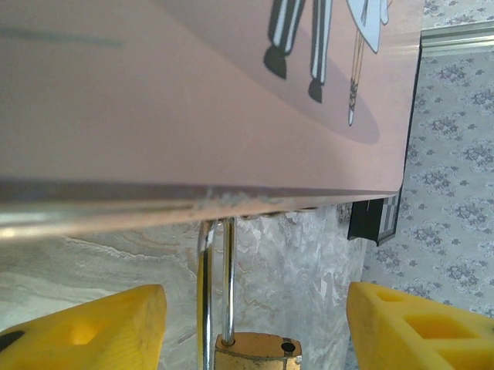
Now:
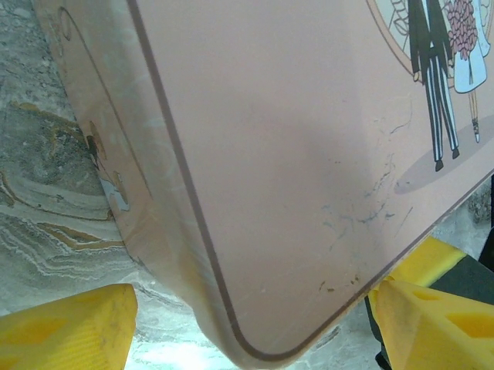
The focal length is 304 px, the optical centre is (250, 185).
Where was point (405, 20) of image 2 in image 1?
out of view
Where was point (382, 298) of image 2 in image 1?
on the gripper
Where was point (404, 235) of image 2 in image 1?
moved
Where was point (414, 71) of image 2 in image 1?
out of view
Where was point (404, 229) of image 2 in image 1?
moved
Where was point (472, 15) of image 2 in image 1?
out of view
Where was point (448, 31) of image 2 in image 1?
out of view
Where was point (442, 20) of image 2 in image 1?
out of view
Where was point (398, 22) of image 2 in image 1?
out of view
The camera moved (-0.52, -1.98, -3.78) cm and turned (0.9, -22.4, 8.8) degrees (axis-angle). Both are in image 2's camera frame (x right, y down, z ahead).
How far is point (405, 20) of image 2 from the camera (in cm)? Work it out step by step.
Match in image 1: out of view, so can't triangulate
Depth: about 9.1 cm
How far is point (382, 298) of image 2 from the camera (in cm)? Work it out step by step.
Match in image 1: it moves with the camera, so can't triangulate
Depth: about 8.9 cm
